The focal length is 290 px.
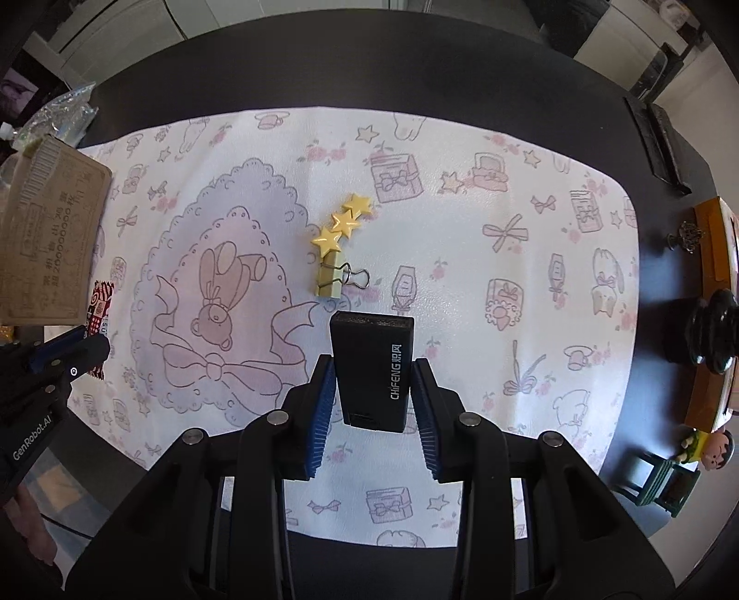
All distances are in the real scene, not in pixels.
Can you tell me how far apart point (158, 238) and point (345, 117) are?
20.4cm

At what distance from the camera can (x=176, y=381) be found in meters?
0.200

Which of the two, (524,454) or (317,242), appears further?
(317,242)

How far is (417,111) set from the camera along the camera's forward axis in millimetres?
209

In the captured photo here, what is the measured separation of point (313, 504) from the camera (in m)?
0.190

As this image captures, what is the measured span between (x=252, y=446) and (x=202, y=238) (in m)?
0.202

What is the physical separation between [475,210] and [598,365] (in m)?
0.180

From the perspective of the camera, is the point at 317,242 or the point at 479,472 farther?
the point at 317,242

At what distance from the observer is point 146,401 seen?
20.0cm

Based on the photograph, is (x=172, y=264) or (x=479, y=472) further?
(x=172, y=264)

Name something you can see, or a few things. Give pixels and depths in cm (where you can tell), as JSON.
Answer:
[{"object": "black box marked CHIFENG", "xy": [373, 369], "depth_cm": 11.3}, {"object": "wooden tray", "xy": [714, 286]}, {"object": "green stool", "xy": [679, 488]}]

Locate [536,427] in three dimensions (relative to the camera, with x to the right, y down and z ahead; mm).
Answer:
(137, 112, 188)

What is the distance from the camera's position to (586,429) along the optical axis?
0.606 feet

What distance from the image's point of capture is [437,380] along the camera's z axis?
0.194m

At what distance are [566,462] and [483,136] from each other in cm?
24.2

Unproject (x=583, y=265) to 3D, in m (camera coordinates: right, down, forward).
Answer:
(0.185, -0.024, 0.195)

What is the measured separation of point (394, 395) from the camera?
117mm

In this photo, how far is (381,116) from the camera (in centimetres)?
21.0
